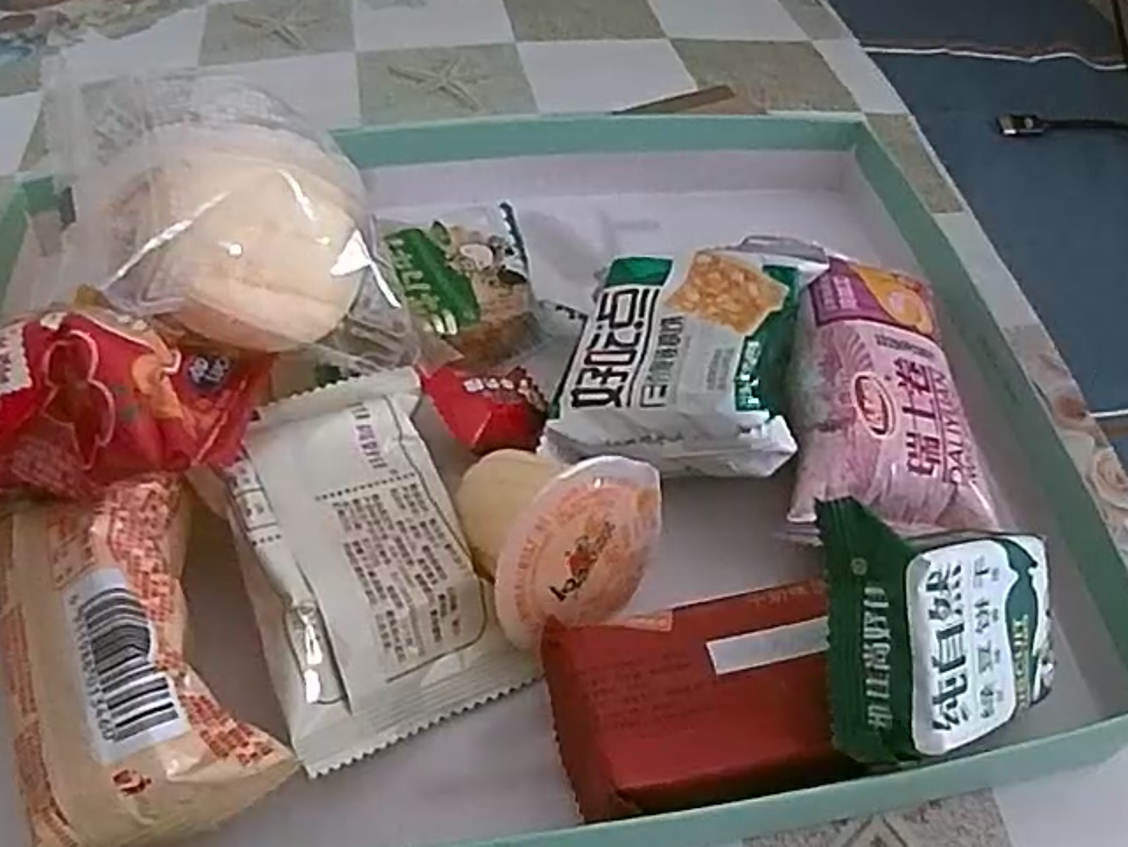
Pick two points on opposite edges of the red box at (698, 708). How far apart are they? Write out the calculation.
True size ≈ 4.3 cm
Edge pixels: (678, 607), (717, 802)
Size in pixels = √((717 - 678)² + (802 - 607)²) = 199 px
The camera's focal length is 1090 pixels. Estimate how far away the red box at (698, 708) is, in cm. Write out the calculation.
Depth = focal length · true size / size in pixels = 1090 · 4.3 / 199 = 23.6 cm
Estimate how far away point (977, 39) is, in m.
0.452
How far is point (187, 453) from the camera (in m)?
0.200
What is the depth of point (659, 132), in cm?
33.9
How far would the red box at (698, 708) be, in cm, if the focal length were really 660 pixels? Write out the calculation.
Depth = focal length · true size / size in pixels = 660 · 4.3 / 199 = 14.3 cm
